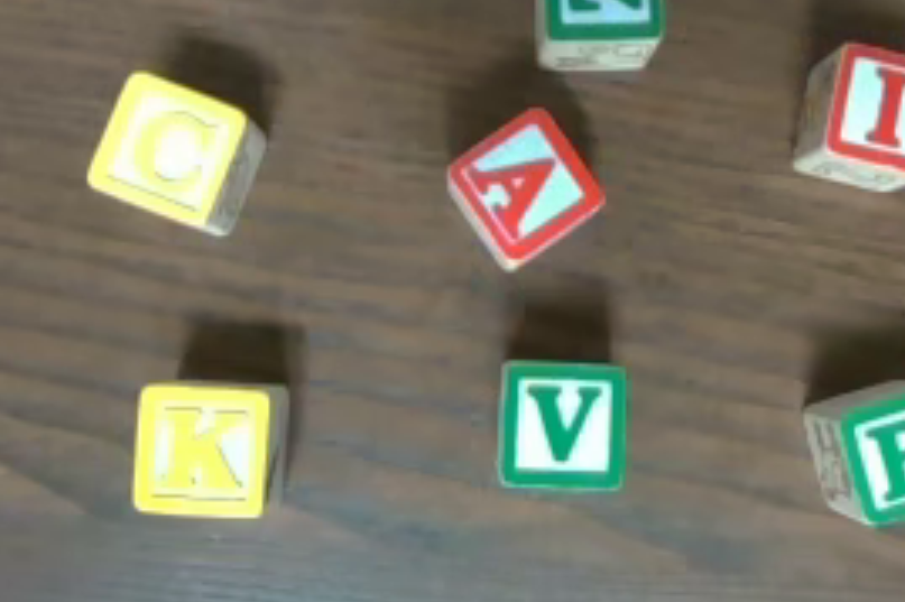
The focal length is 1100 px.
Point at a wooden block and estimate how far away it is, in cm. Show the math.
Position in the image: (179, 156)
Endpoints: (156, 214), (202, 95)
Size in the image = sqrt((202 - 156)**2 + (214 - 95)**2) = 128 px
Physical size ~ 3.0 cm
Distance from the camera = focal length * physical size / size in the image = 1100 * 3.0 / 128 = 25.8 cm
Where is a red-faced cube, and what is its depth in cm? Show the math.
Position in the image: (523, 183)
Endpoints: (471, 227), (575, 152)
Size in the image = sqrt((575 - 471)**2 + (227 - 152)**2) = 128 px
Physical size ~ 3.1 cm
Distance from the camera = focal length * physical size / size in the image = 1100 * 3.1 / 128 = 26.6 cm
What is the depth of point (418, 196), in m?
0.295
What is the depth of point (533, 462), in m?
0.266
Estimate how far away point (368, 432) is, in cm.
29.1
